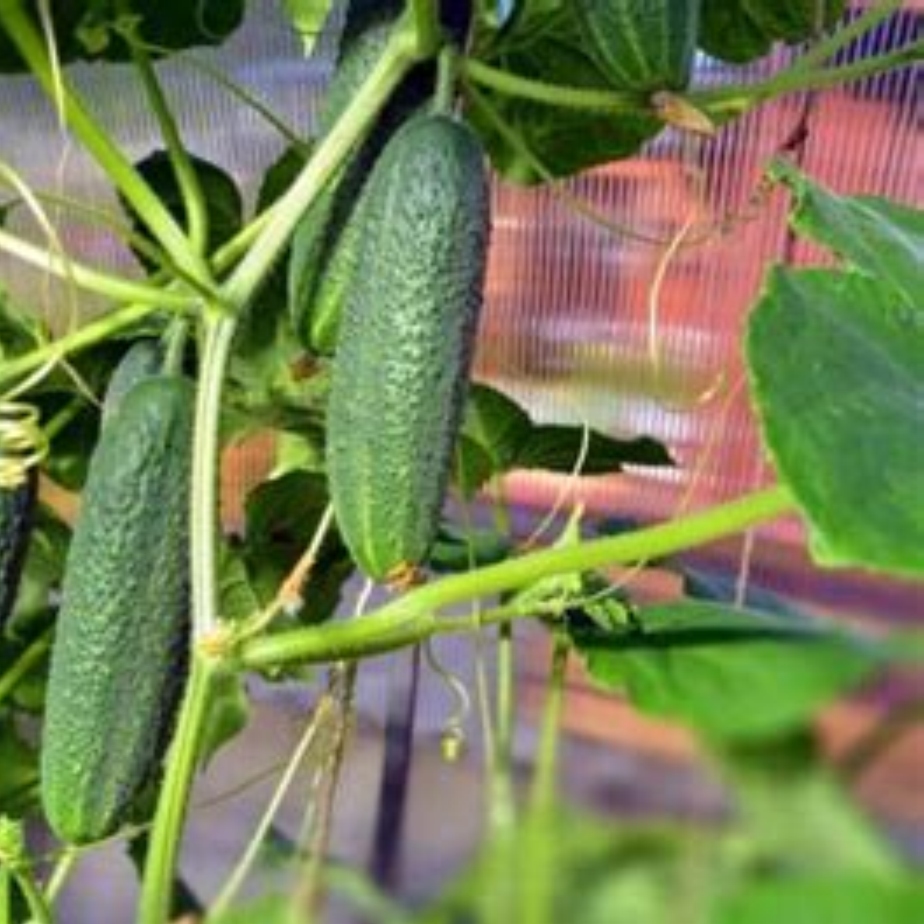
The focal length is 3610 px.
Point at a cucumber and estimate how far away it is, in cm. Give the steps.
Pixel: (120, 617)
Edges: (85, 841), (159, 376)
Apparent span = sqrt((159 - 85)^2 + (841 - 376)^2) = 471 px
Actual span ≈ 12.2 cm
Distance from the camera = focal length * actual span / apparent span = 3610 * 12.2 / 471 = 93.5 cm
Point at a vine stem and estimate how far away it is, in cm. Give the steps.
Pixel: (505, 579)
Edges: (246, 663), (792, 502)
Apparent span = sqrt((792 - 246)^2 + (663 - 502)^2) = 569 px
Actual span ≈ 14.2 cm
Distance from the camera = focal length * actual span / apparent span = 3610 * 14.2 / 569 = 90.1 cm
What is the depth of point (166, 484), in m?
0.93
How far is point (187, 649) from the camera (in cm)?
94.4
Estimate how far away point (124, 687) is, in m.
0.93
